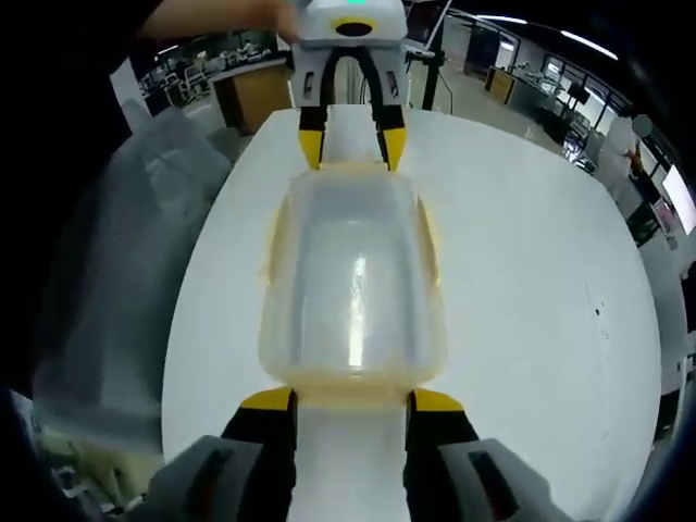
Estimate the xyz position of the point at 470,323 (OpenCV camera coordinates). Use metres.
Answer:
(0.120, 0.044, 0.201)

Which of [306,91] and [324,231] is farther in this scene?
[324,231]

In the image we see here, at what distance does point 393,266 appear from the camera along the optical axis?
8.31 inches

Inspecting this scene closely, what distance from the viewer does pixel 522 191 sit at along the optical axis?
297 millimetres

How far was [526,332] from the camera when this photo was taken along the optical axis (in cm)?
19.3

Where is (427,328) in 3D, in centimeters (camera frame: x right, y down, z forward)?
(7.0, 4.4, 19.1)

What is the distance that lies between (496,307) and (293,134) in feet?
1.40

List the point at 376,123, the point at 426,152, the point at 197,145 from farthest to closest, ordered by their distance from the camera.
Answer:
the point at 426,152 → the point at 197,145 → the point at 376,123

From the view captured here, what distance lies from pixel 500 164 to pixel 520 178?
0.05m

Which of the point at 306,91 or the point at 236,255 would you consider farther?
the point at 236,255

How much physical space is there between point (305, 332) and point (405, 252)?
11.9 cm

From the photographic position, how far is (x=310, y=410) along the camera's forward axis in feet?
0.56

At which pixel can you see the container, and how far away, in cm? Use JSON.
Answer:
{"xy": [350, 283], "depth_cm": 21.2}

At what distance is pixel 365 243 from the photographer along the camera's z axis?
0.731 ft

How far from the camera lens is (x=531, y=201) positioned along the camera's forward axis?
28.8 cm

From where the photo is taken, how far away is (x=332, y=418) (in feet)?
0.55

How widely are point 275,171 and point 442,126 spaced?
35.9cm

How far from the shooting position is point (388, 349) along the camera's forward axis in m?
0.18
